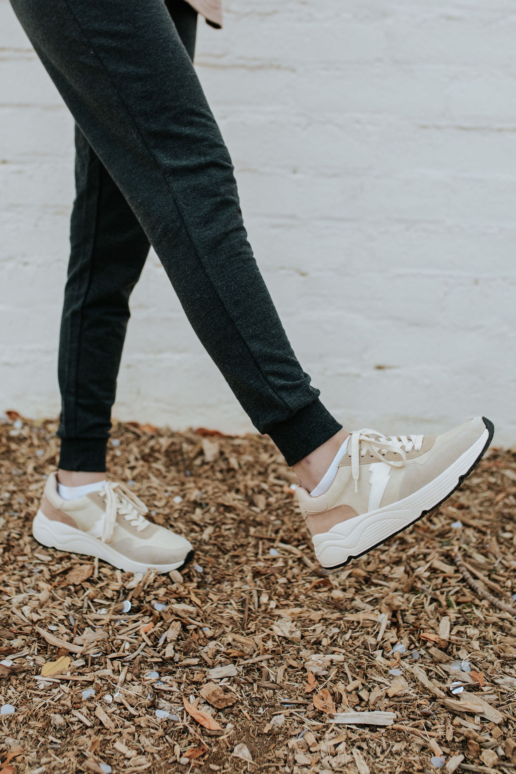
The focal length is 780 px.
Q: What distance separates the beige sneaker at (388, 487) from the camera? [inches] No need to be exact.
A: 40 in
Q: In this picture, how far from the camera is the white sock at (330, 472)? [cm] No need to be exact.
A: 101 cm
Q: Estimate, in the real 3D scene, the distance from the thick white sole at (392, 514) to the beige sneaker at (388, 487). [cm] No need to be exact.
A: 3 cm
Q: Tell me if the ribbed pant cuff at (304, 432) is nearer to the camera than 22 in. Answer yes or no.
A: no
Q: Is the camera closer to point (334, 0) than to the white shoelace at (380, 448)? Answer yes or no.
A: no
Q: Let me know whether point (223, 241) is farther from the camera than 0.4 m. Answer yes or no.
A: yes
